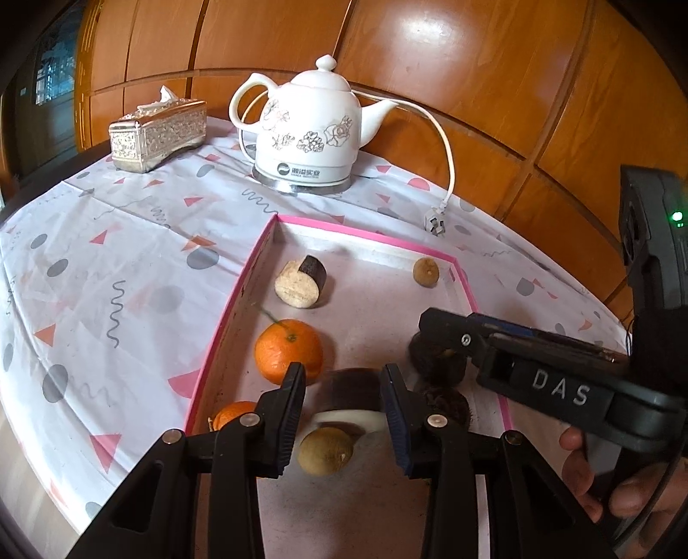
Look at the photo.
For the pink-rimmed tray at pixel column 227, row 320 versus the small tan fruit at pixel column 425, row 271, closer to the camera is the pink-rimmed tray.
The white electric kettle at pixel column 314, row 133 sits 27.2 cm from the camera.
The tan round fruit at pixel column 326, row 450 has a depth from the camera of 11.1 cm.
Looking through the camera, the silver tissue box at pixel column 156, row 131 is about 27.9 cm away.
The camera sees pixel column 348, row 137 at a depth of 29.4 cm.
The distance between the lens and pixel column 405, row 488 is 12.3 cm.
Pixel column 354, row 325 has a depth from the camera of 19.8 cm.
